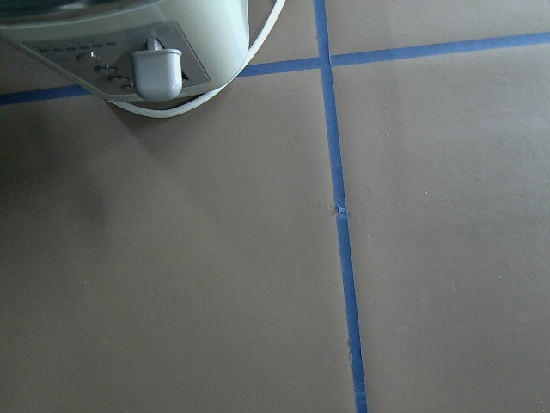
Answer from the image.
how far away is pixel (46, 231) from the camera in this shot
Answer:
That's 36.2 cm.
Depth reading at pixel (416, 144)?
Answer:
That's 35.6 cm.
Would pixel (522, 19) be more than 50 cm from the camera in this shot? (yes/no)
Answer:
No
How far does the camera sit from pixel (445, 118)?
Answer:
Looks like 35.6 cm.
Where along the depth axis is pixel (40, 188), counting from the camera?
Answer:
I'd estimate 36.2 cm.
